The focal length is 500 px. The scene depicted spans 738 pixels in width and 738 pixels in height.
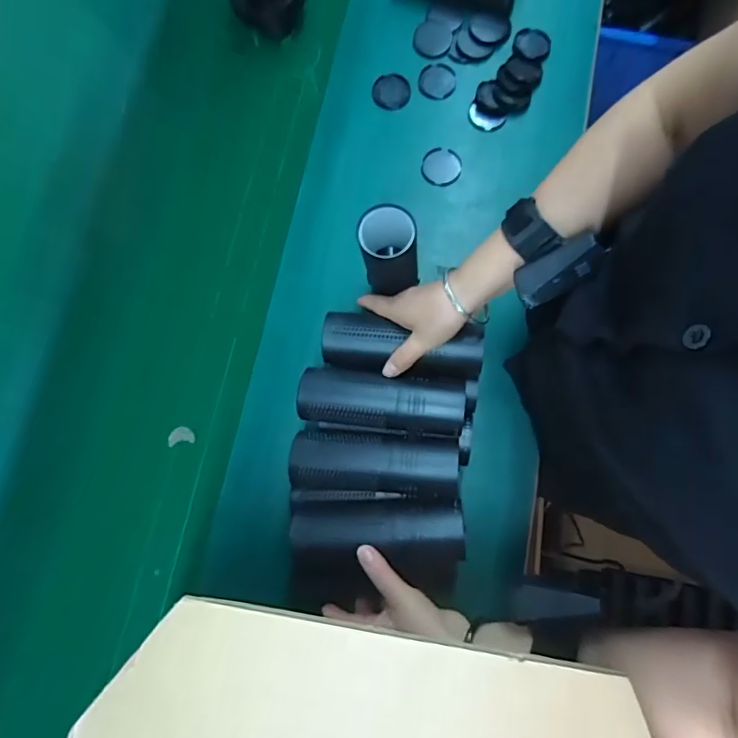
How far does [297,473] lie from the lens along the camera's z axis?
1.645 feet

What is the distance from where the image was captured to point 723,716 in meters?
0.306

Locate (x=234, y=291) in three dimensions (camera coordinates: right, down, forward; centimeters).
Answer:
(-25.9, -15.8, 101.3)

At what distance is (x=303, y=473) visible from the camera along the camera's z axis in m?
0.496

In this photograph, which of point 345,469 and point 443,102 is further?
point 443,102

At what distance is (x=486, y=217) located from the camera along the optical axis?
0.590 meters

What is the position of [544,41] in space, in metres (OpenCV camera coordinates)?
(0.239, -0.443, 0.611)

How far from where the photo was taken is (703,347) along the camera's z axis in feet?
0.652

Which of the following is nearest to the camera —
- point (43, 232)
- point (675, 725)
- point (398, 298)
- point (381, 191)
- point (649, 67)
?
point (675, 725)

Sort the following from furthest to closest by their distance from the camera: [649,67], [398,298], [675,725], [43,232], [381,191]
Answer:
1. [649,67]
2. [43,232]
3. [381,191]
4. [398,298]
5. [675,725]

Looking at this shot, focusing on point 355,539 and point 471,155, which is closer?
point 355,539

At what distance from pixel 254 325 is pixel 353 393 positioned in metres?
0.570

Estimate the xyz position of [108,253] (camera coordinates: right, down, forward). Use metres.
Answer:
(-0.462, -0.214, 0.941)

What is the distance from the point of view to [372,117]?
0.607 metres

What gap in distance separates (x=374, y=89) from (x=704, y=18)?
84.3 cm

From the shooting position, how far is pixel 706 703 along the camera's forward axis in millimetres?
315

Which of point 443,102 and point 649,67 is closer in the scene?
point 443,102

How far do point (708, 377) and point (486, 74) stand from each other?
1.885ft

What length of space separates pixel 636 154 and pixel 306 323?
47.1 centimetres

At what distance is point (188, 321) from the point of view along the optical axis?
993 millimetres

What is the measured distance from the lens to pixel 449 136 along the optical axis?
2.002ft

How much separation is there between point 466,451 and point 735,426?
1.134 feet

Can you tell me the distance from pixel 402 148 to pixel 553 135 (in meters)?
0.845
